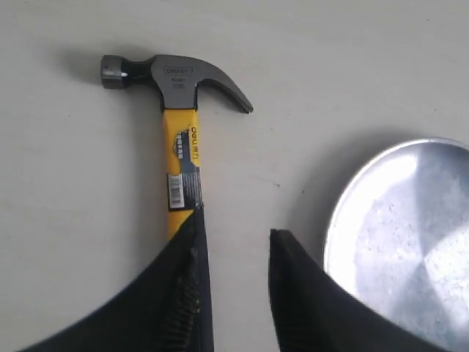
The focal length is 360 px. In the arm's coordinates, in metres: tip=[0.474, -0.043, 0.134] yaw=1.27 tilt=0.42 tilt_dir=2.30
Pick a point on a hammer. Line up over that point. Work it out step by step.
Hammer: pixel (176, 76)
Going straight down, the gripper lands at: (192, 204)
Offset right in the image ≈ -0.011 m
Offset up in the image ≈ 0.090 m
Image right, in the arm's axes = (cos(yaw), sin(yaw)) = (cos(1.27), sin(1.27)) = (0.296, 0.955)
Image up, in the arm's axes = (-sin(yaw), cos(yaw)) = (-0.955, 0.296)
Move = offset right · image right + offset up · image up = -0.011 · (0.296, 0.955) + 0.090 · (-0.955, 0.296) = (-0.089, 0.016) m
New position = tip + move = (0.474, -0.043) + (-0.089, 0.016) = (0.385, -0.027) m
Distance to move = √((-0.089)² + 0.016²) = 0.090 m
Lined up before the move (within 0.02 m)? 0.090 ≥ 0.02, so no
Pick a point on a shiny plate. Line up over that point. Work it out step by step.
Shiny plate: pixel (396, 252)
Going straight down, the gripper lands at: (192, 204)
Offset right in the image ≈ 0.179 m
Offset up in the image ≈ -0.047 m
Image right, in the arm's axes = (cos(yaw), sin(yaw)) = (cos(1.27), sin(1.27)) = (0.296, 0.955)
Image up, in the arm's axes = (-sin(yaw), cos(yaw)) = (-0.955, 0.296)
Move = offset right · image right + offset up · image up = 0.179 · (0.296, 0.955) + (-0.047) · (-0.955, 0.296) = (0.098, 0.157) m
New position = tip + move = (0.474, -0.043) + (0.098, 0.157) = (0.572, 0.114) m
Distance to move = √(0.098² + 0.157²) = 0.185 m
Lined up before the move (within 0.02 m)? 0.185 ≥ 0.02, so no
